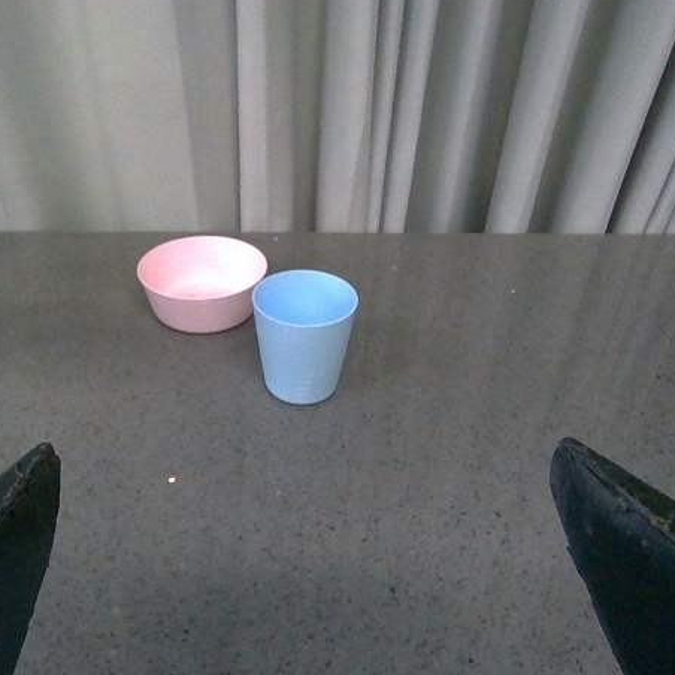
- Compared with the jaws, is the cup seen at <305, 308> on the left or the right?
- right
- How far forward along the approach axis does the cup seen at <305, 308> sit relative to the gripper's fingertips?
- ~34.4 cm
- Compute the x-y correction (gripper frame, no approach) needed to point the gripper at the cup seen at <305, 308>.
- right 3.2 cm / down 15.9 cm
